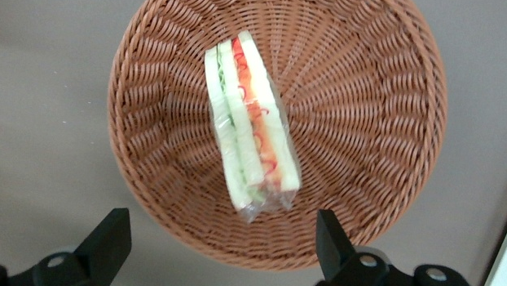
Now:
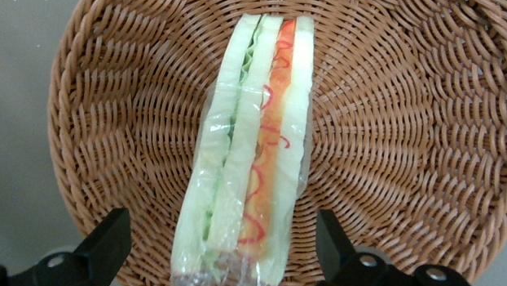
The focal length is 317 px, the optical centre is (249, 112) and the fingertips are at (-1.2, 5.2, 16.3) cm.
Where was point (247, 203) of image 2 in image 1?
[260, 154]
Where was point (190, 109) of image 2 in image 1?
[206, 128]
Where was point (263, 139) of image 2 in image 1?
[252, 116]
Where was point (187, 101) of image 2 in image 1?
[202, 124]
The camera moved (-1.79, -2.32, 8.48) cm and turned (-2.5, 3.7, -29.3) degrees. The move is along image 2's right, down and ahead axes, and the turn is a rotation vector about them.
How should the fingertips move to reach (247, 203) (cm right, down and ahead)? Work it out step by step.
Match in image 1: (260, 154)
Lens distortion: small
With the camera's turn undone = (260, 154) rotated by (2.5, -3.7, 29.3) degrees = (222, 136)
Disparity in y = 136 - 203 = -67 px
Pixels from centre = 136 - 112 = 24 px
Depth = (focal length × move down - pixels from centre × move ahead) / disparity = (317 × (-2.32) - 24 × 8.48) / (-67) = (-735.44 - 203.52) / (-67) = -938.96 / (-67) = 14.0 cm
Right of the camera = (x - centre x) × depth / focal length = (247 - 249) × 14.0 / 317 = -0.1 cm
Down from the camera = (y - centre y) × depth / focal length = (203 - 112) × 14.0 / 317 = 4.0 cm
Offset = (right, down, depth) - fingertips = (-0.1, 4.0, 14.0) - (-1.2, 5.2, 16.3) = (1.1, -1.2, -2.3) cm
Would the fingertips close on that exact spot? maybe
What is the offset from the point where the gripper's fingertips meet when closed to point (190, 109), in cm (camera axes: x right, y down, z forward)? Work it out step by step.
Match in image 1: (206, 128)
Lens distortion: small
With the camera's turn undone = (206, 128) rotated by (2.5, -3.7, 29.3) degrees = (187, 86)
Disparity in y = 86 - 109 = -23 px
Pixels from centre = 86 - 112 = -26 px
Depth = (focal length × move down - pixels from centre × move ahead) / disparity = (317 × (-2.32) - (-26) × 8.48) / (-23) = (-735.44 - (-220.48)) / (-23) = -514.96 / (-23) = 22.4 cm
Right of the camera = (x - centre x) × depth / focal length = (190 - 249) × 22.4 / 317 = -4.2 cm
Down from the camera = (y - centre y) × depth / focal length = (109 - 112) × 22.4 / 317 = -0.2 cm
Offset = (right, down, depth) - fingertips = (-4.2, -0.2, 22.4) - (-1.2, 5.2, 16.3) = (-3.0, -5.4, 6.1) cm
Would the fingertips close on that exact spot? no
